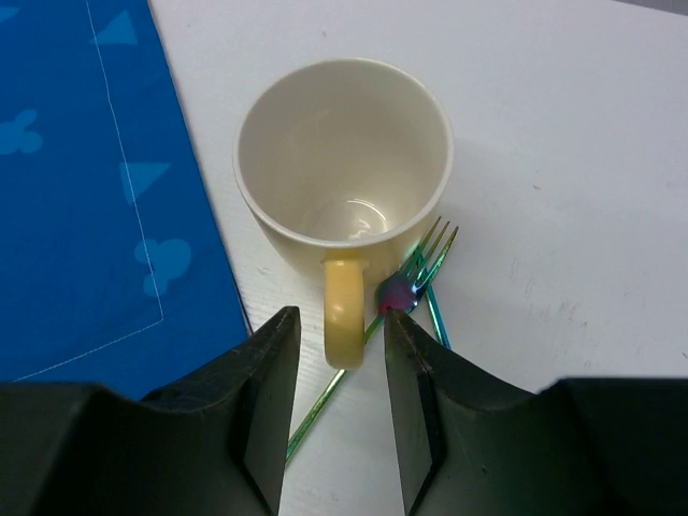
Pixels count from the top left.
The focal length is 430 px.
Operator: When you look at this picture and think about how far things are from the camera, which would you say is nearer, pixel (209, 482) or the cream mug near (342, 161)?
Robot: Pixel (209, 482) is nearer.
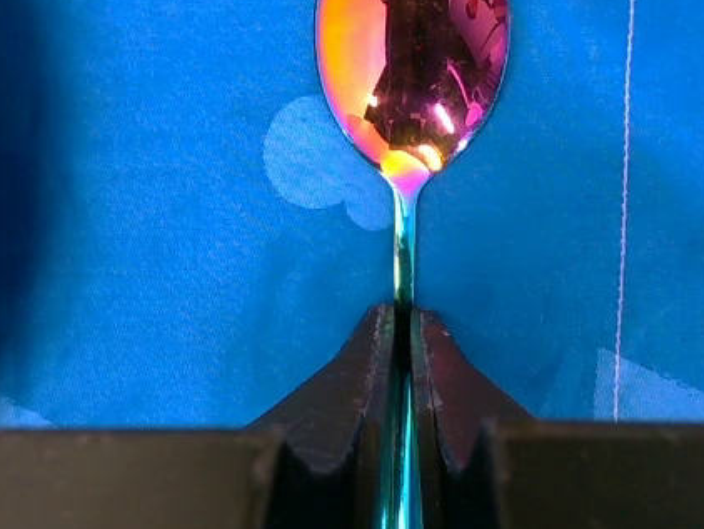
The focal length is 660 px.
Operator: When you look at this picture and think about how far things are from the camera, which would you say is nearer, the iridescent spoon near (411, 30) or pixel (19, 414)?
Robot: The iridescent spoon near (411, 30) is nearer.
